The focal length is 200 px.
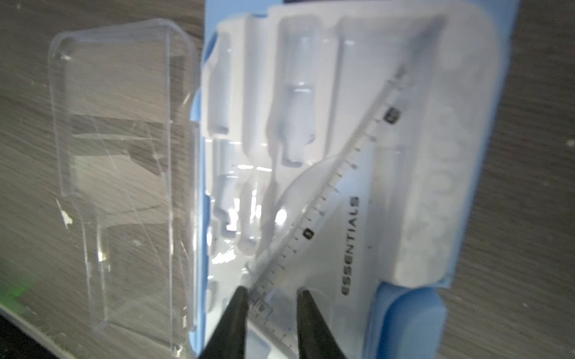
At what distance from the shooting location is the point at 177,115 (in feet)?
0.349

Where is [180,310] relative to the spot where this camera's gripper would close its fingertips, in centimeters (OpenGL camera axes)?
(-6.2, -2.5, -3.1)

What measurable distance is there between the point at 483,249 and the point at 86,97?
0.697 ft

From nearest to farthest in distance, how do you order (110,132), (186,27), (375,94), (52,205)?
1. (375,94)
2. (186,27)
3. (110,132)
4. (52,205)

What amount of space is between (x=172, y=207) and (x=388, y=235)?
0.359 feet

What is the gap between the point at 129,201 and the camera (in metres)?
0.124

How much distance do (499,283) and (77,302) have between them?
0.842 ft

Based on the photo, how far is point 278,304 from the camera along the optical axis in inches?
3.46

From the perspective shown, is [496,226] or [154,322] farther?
[154,322]

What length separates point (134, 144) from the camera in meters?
0.117

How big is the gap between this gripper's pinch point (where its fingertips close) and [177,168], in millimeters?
82

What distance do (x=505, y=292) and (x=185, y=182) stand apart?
0.488ft

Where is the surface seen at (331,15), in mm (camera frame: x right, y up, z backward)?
(16, 47, -61)

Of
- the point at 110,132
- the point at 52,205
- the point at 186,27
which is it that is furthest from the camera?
the point at 52,205

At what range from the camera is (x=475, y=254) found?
0.259ft

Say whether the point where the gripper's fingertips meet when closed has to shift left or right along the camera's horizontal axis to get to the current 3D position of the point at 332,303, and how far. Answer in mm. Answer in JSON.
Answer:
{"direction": "right", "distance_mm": 21}

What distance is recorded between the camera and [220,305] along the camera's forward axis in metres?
0.097

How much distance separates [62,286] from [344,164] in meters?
0.224

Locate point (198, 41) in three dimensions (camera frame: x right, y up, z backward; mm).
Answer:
(-38, 63, -97)

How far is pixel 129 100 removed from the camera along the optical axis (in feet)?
0.371

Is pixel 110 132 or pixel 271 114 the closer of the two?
pixel 271 114

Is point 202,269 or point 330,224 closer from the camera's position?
point 330,224

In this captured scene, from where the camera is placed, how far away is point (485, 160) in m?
0.074

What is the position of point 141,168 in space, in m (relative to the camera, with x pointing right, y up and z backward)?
(-0.080, 0.007, -0.118)

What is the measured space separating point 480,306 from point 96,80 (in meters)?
0.216

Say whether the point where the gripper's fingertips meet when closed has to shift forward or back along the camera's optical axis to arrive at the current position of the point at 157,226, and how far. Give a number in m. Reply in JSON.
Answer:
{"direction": "forward", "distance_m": 0.026}

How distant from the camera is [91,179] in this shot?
13.0cm
